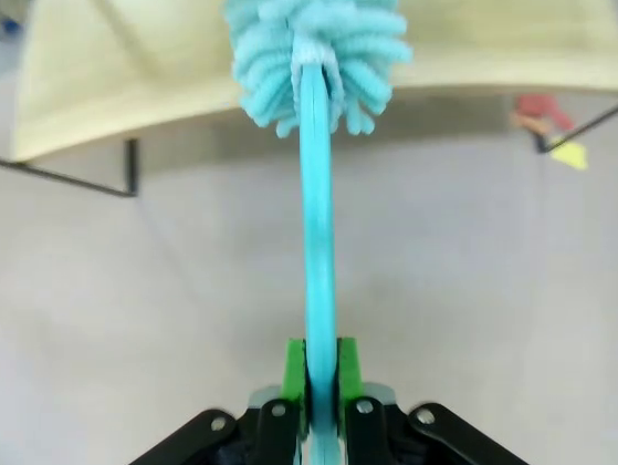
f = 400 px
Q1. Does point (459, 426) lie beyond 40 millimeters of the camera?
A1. yes

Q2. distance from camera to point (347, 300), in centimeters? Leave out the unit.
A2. 34.4

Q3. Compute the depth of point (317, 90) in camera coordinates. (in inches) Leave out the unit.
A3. 5.0

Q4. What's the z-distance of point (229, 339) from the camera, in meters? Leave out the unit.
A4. 0.353

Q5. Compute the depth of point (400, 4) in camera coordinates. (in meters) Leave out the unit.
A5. 0.188

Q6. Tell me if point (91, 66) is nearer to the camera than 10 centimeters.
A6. no

